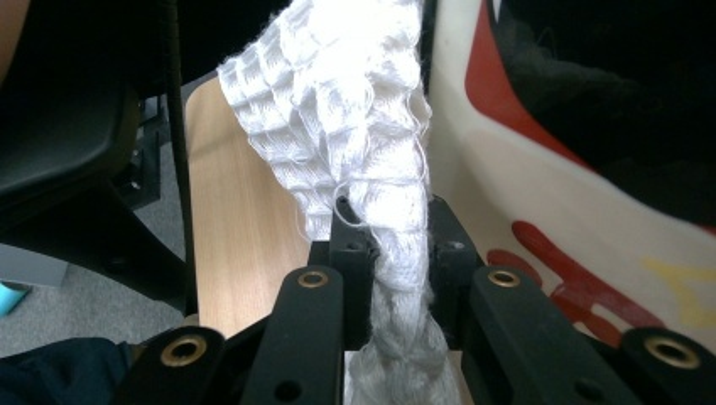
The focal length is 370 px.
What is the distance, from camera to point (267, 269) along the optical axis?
25.2 cm

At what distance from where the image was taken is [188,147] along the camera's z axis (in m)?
0.326

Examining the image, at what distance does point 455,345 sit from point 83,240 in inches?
12.42

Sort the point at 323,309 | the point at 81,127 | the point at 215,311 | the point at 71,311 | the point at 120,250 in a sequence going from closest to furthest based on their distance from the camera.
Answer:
the point at 323,309 → the point at 81,127 → the point at 215,311 → the point at 120,250 → the point at 71,311

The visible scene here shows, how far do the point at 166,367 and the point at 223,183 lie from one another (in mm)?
261

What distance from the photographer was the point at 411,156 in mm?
78

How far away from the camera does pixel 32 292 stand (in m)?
1.185

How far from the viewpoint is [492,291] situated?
0.066m

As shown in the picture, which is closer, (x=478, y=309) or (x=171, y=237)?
(x=478, y=309)

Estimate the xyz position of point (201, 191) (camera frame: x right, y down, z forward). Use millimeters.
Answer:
(-127, -9, 299)

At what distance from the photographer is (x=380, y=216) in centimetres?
7.8

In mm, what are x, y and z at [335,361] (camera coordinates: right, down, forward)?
(-3, 23, 52)

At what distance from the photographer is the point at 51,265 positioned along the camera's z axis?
1145 mm

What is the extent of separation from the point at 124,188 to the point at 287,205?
1168mm

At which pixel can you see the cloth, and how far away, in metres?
(338, 102), 0.080 metres

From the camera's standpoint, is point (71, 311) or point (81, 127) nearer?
point (81, 127)

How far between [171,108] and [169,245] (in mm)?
956

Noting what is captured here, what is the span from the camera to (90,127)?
208 mm
